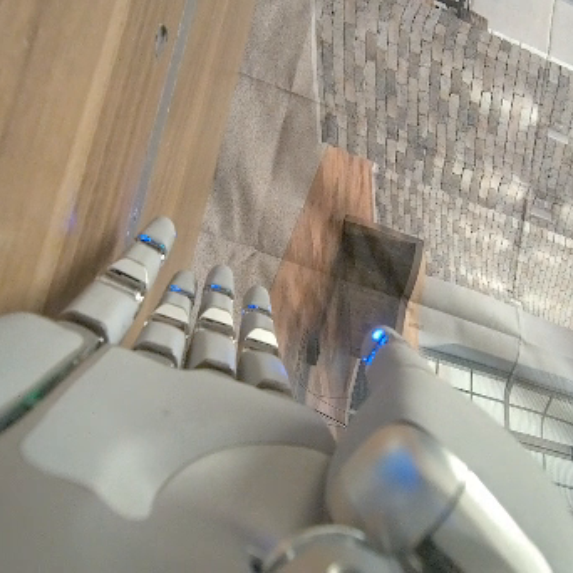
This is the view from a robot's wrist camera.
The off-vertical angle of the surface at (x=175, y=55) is 90°.
